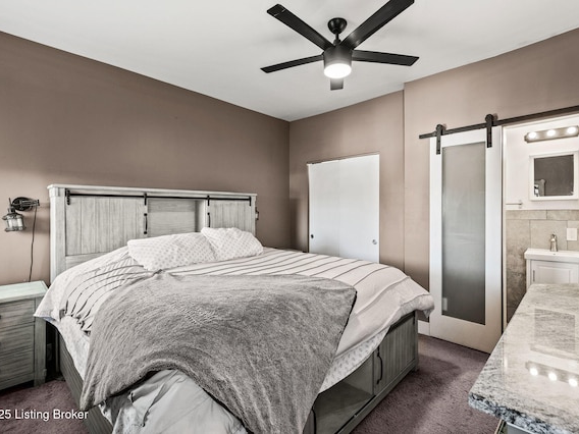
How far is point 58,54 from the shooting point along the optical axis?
9.30 feet

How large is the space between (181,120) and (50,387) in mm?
2848

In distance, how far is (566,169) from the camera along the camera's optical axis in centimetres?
329

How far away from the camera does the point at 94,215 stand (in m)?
2.83

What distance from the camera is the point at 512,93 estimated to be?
9.06 feet

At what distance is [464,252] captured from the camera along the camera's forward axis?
3.10m

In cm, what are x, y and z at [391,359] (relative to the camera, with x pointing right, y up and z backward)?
(75, -104, -217)

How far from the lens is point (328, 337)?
149 centimetres

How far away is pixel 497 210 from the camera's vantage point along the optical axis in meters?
2.83

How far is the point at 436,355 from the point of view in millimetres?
2832

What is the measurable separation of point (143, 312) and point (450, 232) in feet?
9.94

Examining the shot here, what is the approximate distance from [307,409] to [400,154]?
3172mm

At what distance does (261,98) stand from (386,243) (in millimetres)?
2518

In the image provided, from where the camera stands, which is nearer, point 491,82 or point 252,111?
point 491,82

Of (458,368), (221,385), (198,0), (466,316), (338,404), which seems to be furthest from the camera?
(466,316)

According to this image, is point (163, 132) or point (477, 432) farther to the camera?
point (163, 132)

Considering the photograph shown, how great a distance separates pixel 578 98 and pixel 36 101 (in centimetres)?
465

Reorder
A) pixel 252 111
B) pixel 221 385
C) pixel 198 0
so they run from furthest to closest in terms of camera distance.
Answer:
pixel 252 111 > pixel 198 0 > pixel 221 385

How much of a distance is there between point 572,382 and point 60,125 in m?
3.71

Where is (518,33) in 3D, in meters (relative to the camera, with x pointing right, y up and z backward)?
(1.96, 1.57, -2.48)

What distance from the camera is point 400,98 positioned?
12.1 feet

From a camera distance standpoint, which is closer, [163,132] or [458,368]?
[458,368]

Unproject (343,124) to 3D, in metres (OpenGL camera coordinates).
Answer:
(0.78, 1.33, -4.30)
